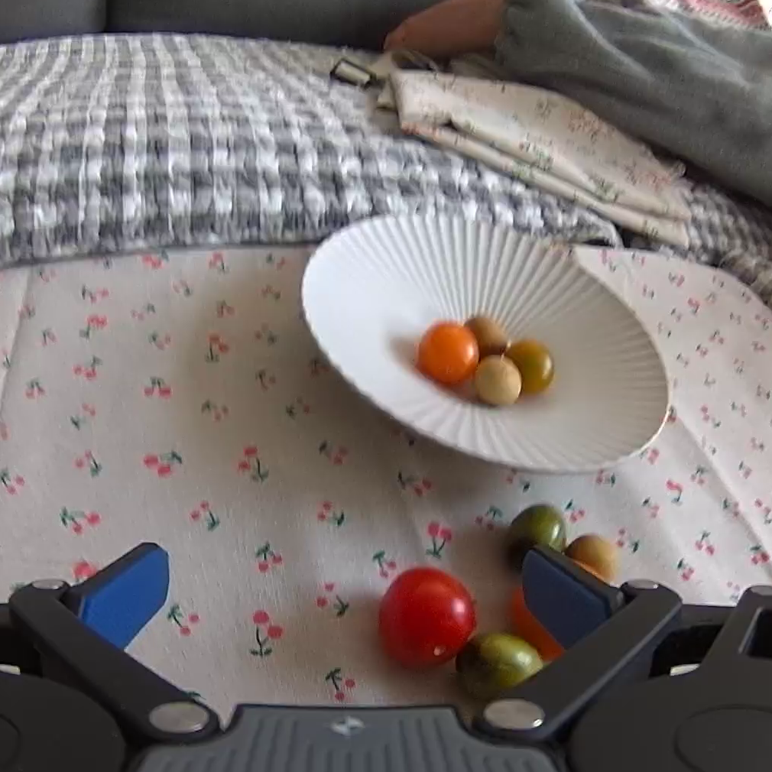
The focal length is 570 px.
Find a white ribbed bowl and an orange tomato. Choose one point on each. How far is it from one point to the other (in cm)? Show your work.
White ribbed bowl: pixel (381, 280), depth ≈ 33.4 cm
Orange tomato: pixel (449, 352), depth ≈ 29.7 cm
Gap across the image ≈ 5.8 cm
Depth gap = 33.4 - 29.7 = 3.7 cm
Distance = √(gap across the image² + depth gap²) = √(5.8² + 3.7²) = 6.9 cm
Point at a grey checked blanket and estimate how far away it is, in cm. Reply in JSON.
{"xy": [75, 145], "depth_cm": 33.9}
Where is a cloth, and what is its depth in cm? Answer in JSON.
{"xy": [525, 118], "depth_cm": 54.0}
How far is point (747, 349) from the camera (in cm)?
39.0
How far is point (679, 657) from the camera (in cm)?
7.7
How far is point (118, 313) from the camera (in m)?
0.317
